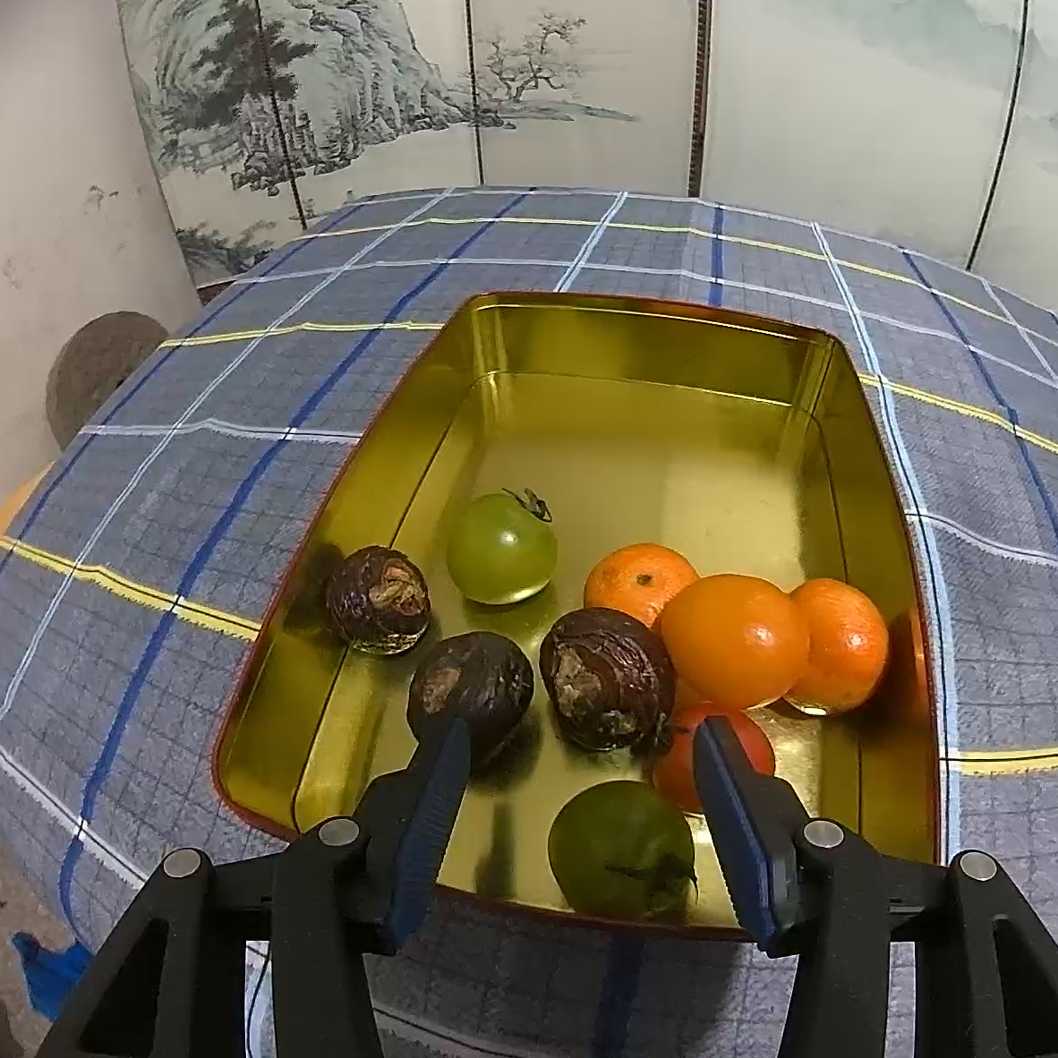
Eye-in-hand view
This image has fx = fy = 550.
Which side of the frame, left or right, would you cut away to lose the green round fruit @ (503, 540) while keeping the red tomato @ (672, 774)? left
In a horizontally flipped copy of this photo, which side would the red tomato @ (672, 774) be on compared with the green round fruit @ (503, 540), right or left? left
